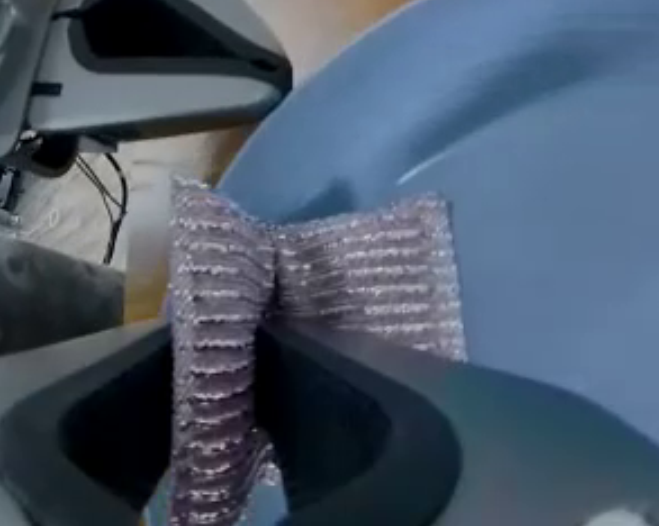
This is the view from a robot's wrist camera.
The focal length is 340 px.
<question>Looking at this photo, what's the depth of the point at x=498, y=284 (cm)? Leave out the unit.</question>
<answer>11</answer>
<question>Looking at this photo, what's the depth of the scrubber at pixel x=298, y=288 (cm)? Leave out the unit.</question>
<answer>13</answer>
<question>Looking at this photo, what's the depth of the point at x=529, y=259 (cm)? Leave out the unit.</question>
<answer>10</answer>
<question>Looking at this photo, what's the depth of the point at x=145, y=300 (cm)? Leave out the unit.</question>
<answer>20</answer>
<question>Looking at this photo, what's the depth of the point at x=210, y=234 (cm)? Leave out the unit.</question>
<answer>9</answer>
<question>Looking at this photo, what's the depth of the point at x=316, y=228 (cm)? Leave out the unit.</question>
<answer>13</answer>
